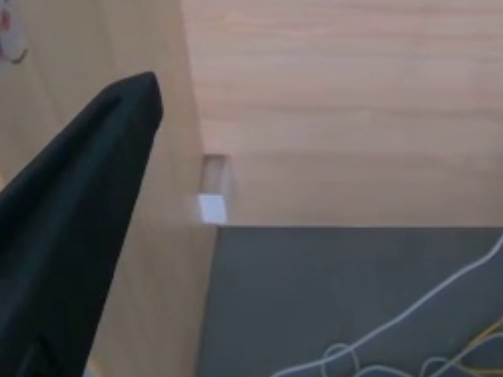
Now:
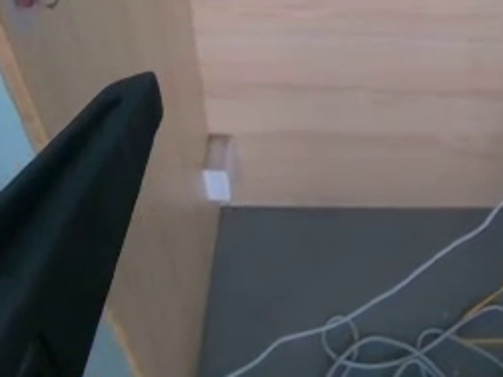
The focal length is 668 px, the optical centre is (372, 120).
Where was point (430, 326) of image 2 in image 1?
[434, 354]
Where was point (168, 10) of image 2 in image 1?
[158, 36]
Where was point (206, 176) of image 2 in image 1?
[201, 199]
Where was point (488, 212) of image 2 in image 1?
[496, 235]
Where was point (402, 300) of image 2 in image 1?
[405, 326]
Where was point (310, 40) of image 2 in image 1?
[309, 61]
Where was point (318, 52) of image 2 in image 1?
[318, 73]
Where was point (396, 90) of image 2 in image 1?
[399, 112]
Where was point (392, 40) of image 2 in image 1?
[395, 61]
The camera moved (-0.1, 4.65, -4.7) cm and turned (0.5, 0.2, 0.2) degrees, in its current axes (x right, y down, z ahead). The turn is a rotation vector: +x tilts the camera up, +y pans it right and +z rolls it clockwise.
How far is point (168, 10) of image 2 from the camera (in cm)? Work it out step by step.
Same point in image 1: (158, 36)
Lens distortion: small
Corrected for the turn = (158, 36) rotated by (-0.5, -0.2, -0.2) degrees = (155, 43)
Disparity in y = 43 - 10 = 33 px
Pixels from centre = 43 - 120 = -77 px
Depth = (focal length * move down - pixels from centre * move ahead) / disparity = (668 * 4.65 - (-77) * (-4.7)) / 33 = (3106.2 - 361.9) / 33 = 2744.3 / 33 = 83.2 cm
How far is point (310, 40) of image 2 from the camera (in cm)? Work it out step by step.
Same point in image 1: (309, 61)
Lens distortion: small
Corrected for the turn = (309, 61) rotated by (-0.5, -0.2, -0.2) degrees = (306, 67)
Disparity in y = 67 - 40 = 27 px
Pixels from centre = 67 - 120 = -53 px
Depth = (focal length * move down - pixels from centre * move ahead) / disparity = (668 * 4.65 - (-53) * (-4.7)) / 27 = (3106.2 - 249.1) / 27 = 2857.1 / 27 = 105.8 cm
